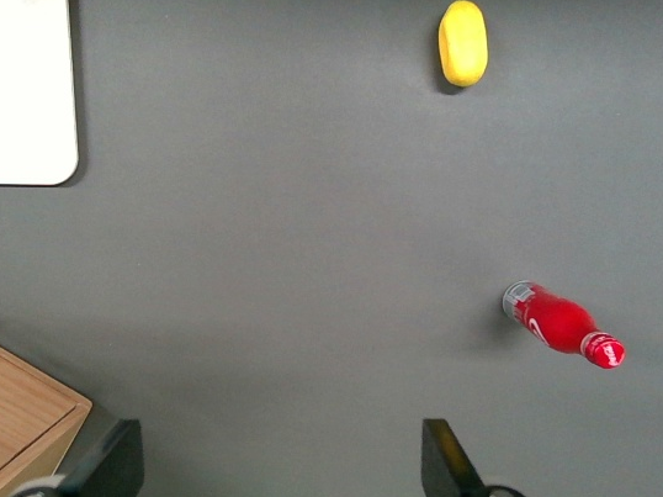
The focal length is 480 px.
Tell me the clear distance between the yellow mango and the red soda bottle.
approx. 23 centimetres

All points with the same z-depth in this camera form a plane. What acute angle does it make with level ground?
approx. 8 deg

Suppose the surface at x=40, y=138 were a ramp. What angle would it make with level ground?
approx. 0 deg

